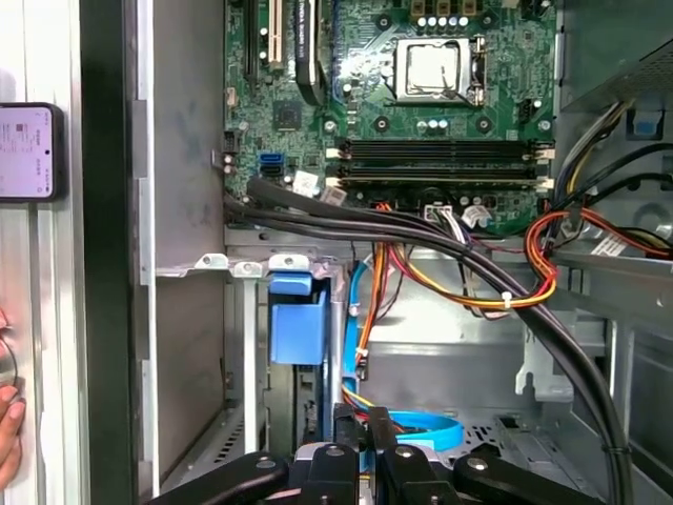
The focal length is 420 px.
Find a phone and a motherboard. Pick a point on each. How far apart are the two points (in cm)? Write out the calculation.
Phone: at (32, 126), depth ≈ 33.2 cm
Motherboard: at (412, 105), depth ≈ 30.7 cm
Difference in the image plane ≈ 30.3 cm
Depth difference = 33.2 − 30.7 = 2.5 cm
Straight-line distance = √(difference in the image plane² + depth difference²) = √(30.3² + 2.5²) = 30.4 cm
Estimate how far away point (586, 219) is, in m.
0.272
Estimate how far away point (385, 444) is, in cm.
11.7
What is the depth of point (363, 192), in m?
0.310
